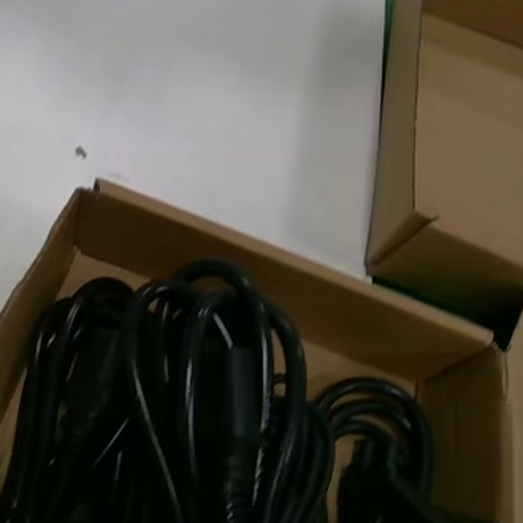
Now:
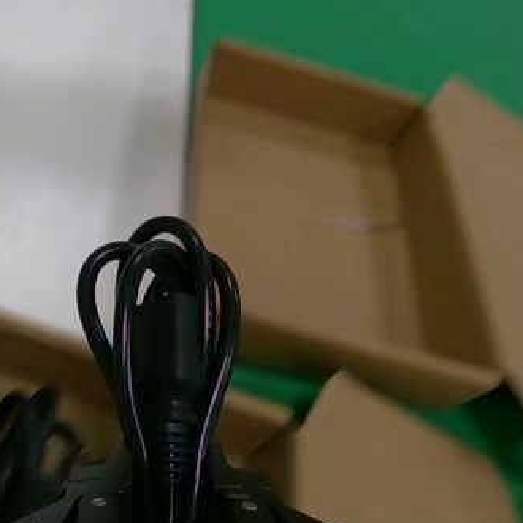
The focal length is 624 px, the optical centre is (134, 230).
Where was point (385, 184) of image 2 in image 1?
out of view
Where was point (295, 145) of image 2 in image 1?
[506, 72]
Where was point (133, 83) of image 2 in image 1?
out of view
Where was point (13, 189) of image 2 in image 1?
[194, 88]
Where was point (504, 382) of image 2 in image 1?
out of view
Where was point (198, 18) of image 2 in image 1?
out of view
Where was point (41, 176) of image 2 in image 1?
[225, 78]
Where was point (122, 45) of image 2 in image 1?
out of view
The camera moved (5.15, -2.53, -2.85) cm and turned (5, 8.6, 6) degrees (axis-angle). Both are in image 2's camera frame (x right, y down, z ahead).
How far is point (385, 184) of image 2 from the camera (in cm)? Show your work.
Match in image 1: out of view, so can't triangulate
Estimated depth: about 50.1 cm
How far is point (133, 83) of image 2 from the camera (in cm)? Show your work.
Match in image 1: out of view, so can't triangulate
Estimated depth: about 49.9 cm
